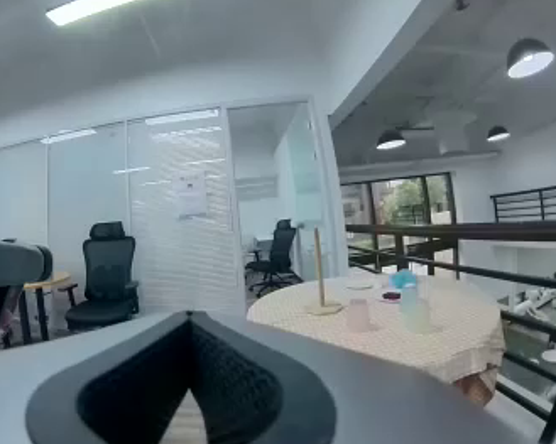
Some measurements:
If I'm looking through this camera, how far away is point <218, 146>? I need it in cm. approx. 247.9 cm
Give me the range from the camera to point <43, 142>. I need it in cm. approx. 208.9 cm
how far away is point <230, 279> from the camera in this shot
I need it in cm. approx. 252.8 cm
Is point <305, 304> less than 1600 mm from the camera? yes
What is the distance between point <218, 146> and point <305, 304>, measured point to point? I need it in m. approx. 1.881 m
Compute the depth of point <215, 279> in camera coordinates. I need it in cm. approx. 250.4 cm
